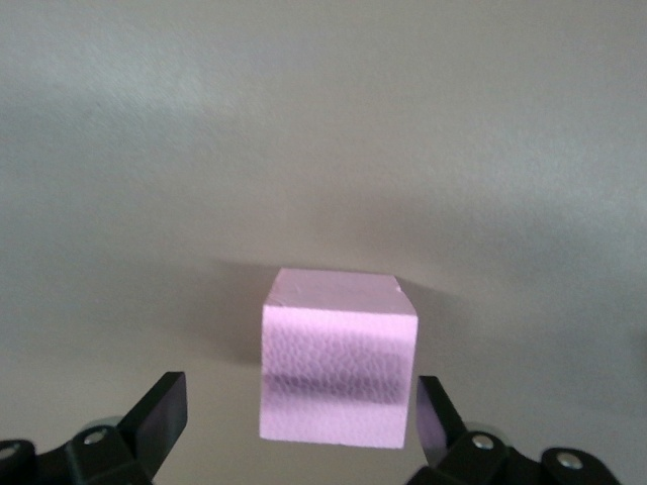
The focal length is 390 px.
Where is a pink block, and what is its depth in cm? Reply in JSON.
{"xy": [340, 330], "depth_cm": 14.8}
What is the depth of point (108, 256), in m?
0.209
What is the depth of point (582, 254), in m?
0.203
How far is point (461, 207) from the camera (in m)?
0.200
